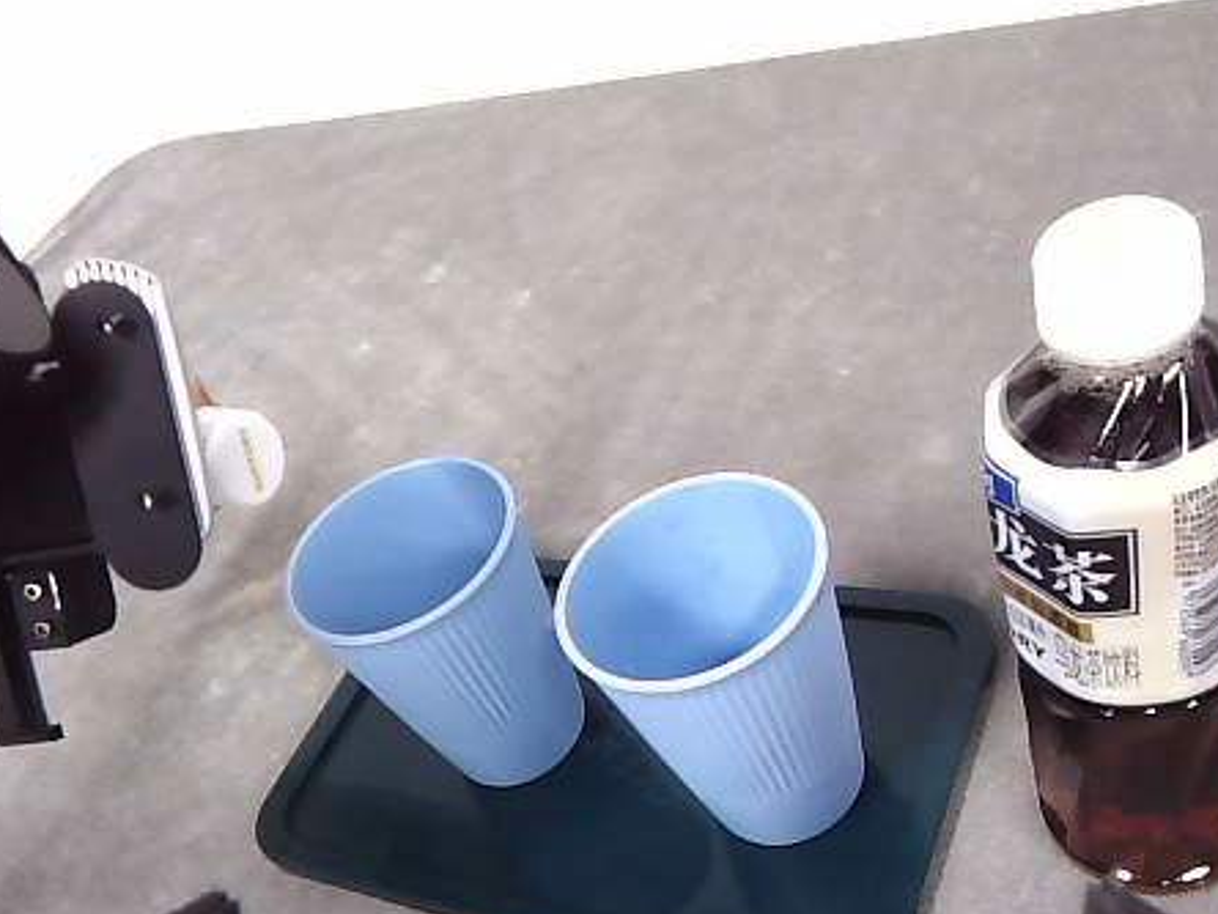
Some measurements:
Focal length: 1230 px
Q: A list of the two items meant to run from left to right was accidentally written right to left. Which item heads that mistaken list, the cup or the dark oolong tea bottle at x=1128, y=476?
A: the dark oolong tea bottle
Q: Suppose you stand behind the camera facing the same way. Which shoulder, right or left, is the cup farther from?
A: right
